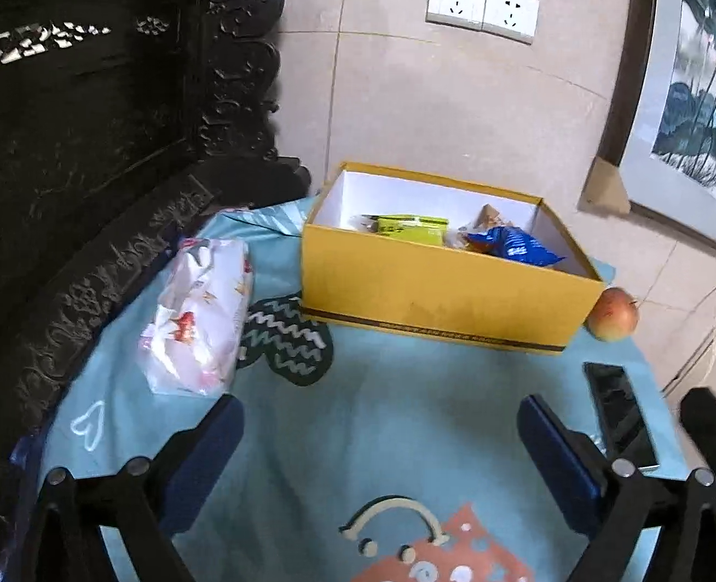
the yellow box at (434, 292) depth value (cm): 33.0
the blue cloth at (380, 407) → the yellow box at (434, 292) length (cm): 12.5
the blue cloth at (380, 407) or the apple at (613, 314) farther away: apple
point (466, 402) distance from viewpoint (cm): 31.0
point (491, 156) distance from viewpoint (cm): 50.6
the tissue pack at (199, 314) camera range (cm): 29.1
